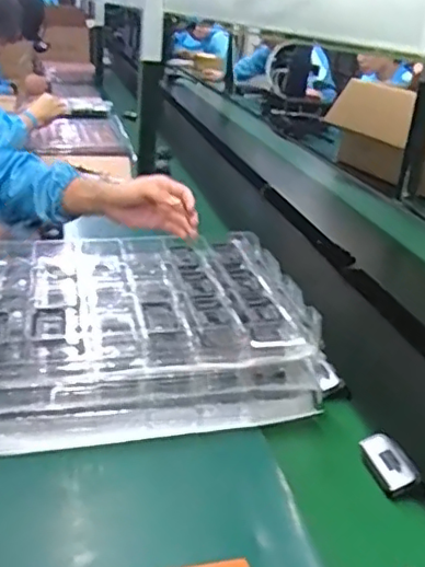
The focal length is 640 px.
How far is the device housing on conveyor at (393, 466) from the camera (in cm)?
67.5
